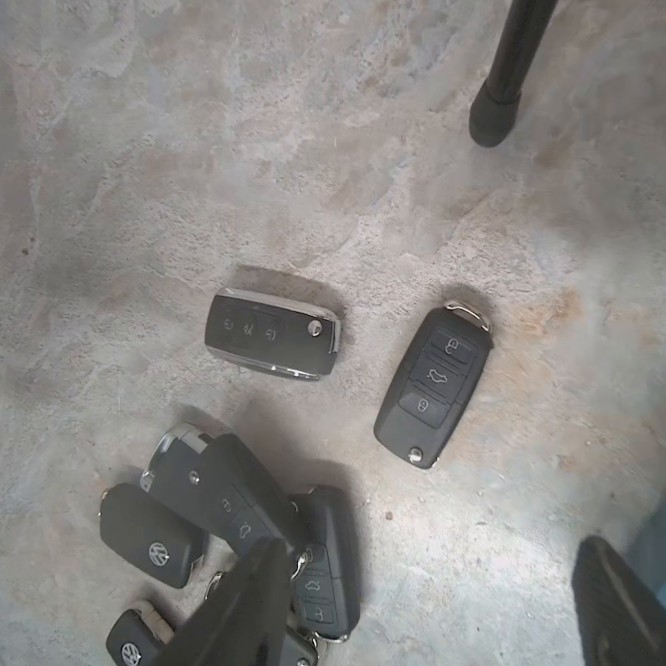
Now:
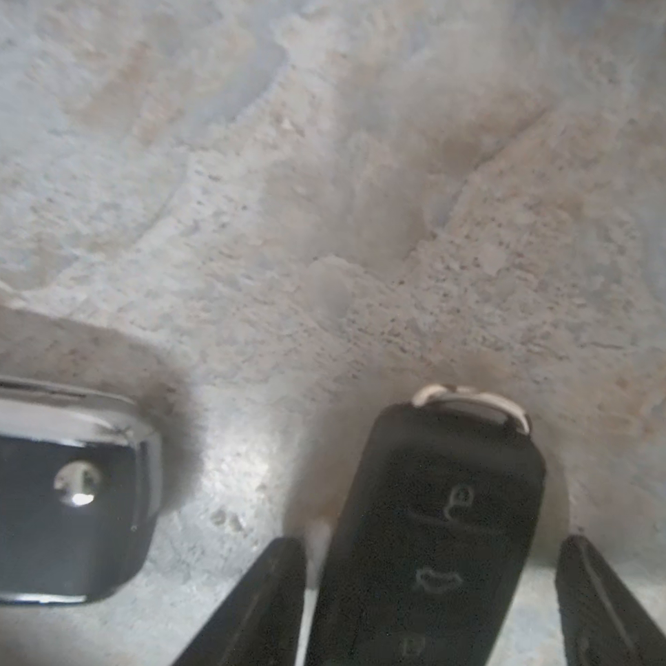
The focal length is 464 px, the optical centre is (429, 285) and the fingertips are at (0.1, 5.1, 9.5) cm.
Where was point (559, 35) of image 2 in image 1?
[492, 165]
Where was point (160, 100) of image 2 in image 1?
[350, 198]
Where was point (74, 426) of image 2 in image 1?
[315, 308]
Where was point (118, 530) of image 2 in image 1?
[326, 351]
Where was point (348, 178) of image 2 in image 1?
[413, 223]
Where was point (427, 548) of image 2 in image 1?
[434, 361]
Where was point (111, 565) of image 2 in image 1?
[323, 364]
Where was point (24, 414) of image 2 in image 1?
[301, 303]
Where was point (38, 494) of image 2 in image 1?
[302, 330]
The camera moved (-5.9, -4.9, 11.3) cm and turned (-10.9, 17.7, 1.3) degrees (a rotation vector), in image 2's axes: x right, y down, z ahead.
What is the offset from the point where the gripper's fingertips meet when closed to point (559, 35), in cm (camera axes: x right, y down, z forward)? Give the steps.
In image 1: (492, 165)
Lens distortion: small
Without the rotation = (492, 165) rotated by (10.9, -17.7, -1.3) degrees = (342, 63)
Parallax in x = 342 - 559 = -217 px
Pixels from centre = 342 - 429 = -87 px
Depth = (focal length * move right - pixels from centre * move ahead) / parallax = (464 * (-5.9) - (-87) * 11.3) / (-217) = (-2737.6 - (-983.1)) / (-217) = -1754.5 / (-217) = 8.1 cm
Right of the camera ≈ 2.3 cm
Down from the camera ≈ -4.1 cm
Offset = (right, down, depth) - fingertips = (2.3, -4.1, 8.1) - (0.1, 5.1, 9.5) = (2.2, -9.2, -1.4) cm
Would closing now pinch that exact spot? no
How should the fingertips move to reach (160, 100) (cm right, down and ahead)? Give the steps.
In image 1: (350, 198)
Lens distortion: small, but non-square pixels can throw off triangulation
Depth by eye ≈ 8.2 cm
Right of the camera ≈ -4.8 cm
Down from the camera ≈ -3.1 cm
Offset = (right, down, depth) - fingertips = (-4.8, -3.1, 8.2) - (0.1, 5.1, 9.5) = (-4.9, -8.2, -1.3) cm
Would closing now pinch that exact spot? no
